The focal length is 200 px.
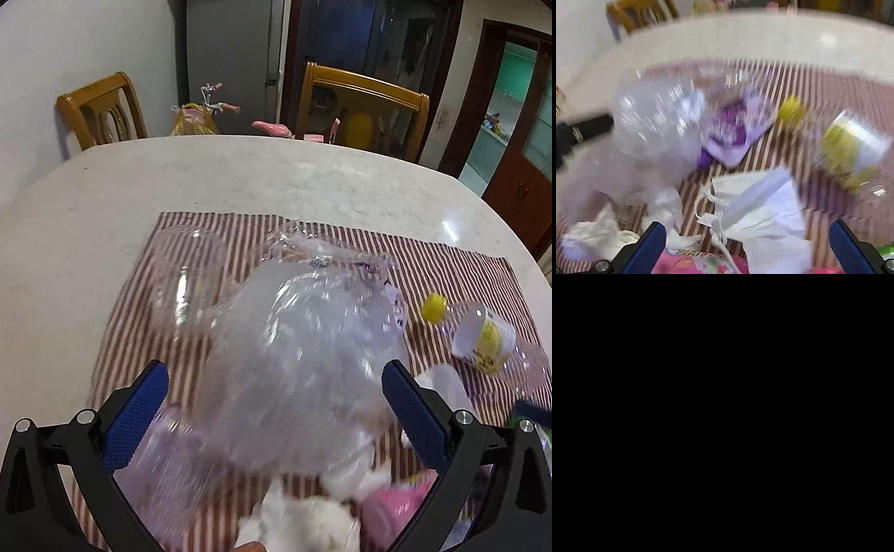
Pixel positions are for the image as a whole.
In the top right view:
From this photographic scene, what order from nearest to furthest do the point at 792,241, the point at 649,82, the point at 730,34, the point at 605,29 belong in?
the point at 792,241 < the point at 649,82 < the point at 730,34 < the point at 605,29

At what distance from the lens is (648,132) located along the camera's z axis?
16.7cm

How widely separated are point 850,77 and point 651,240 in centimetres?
33.6

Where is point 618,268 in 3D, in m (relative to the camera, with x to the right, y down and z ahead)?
(-0.049, 0.054, 0.066)

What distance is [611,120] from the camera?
13.3 cm

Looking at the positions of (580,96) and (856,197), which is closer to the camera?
(856,197)

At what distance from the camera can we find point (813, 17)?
465mm

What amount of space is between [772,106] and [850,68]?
182 millimetres

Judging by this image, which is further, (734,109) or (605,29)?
(605,29)

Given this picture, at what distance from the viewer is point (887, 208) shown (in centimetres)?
14.5

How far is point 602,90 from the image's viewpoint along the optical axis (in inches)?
17.66

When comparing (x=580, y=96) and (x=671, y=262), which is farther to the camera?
(x=580, y=96)

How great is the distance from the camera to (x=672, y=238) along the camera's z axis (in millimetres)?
165

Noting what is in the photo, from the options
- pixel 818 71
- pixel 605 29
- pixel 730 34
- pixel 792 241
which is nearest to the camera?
pixel 792 241

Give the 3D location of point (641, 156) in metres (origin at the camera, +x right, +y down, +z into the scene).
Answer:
(-0.073, 0.015, 0.167)

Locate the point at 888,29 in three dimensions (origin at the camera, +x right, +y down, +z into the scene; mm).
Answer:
(467, -351, 395)

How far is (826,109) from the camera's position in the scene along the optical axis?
23.8 cm

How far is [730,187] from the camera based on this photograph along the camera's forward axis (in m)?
0.174

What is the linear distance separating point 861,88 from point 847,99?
0.043 meters

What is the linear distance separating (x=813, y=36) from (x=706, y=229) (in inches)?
16.82

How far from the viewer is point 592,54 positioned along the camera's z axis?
73.0cm

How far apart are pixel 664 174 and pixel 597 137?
7.5 centimetres

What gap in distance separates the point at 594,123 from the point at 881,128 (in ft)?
0.979
